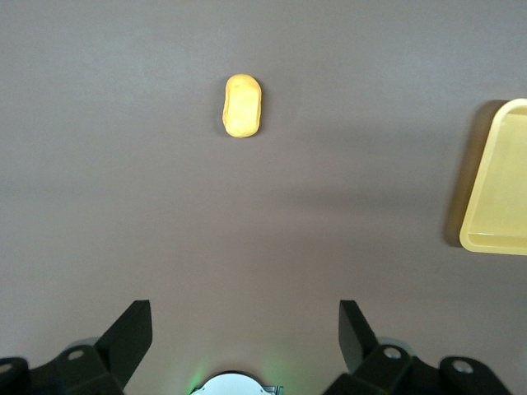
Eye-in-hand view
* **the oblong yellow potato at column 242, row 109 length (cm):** 9
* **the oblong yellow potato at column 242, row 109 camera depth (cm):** 46
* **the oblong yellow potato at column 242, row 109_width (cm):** 5
